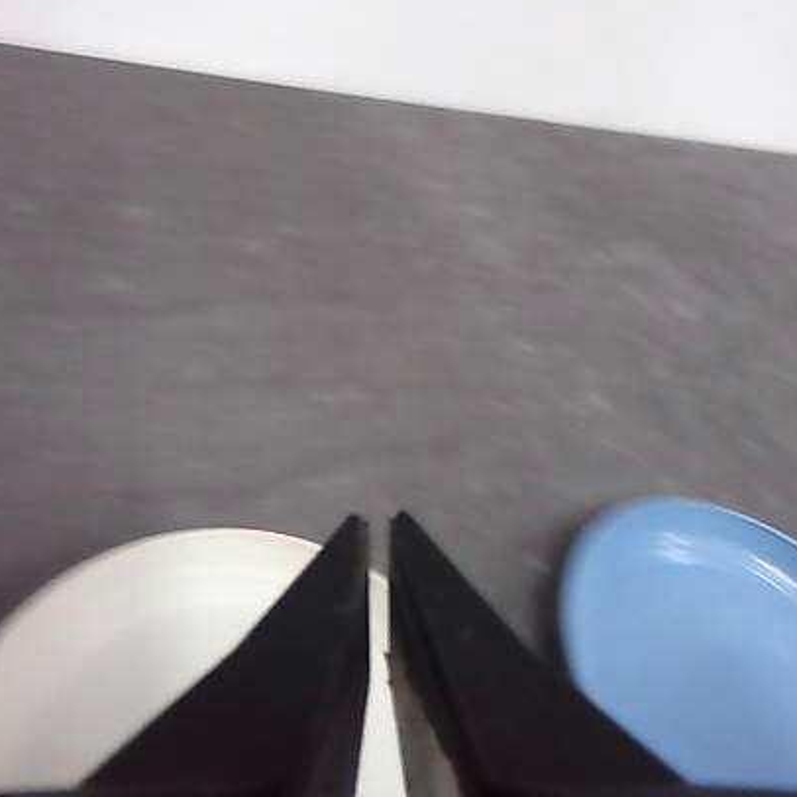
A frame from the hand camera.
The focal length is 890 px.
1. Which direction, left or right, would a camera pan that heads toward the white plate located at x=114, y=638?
Left
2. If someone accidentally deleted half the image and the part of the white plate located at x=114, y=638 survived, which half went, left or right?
Right
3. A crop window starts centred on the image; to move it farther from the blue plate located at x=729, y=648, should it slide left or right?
Left
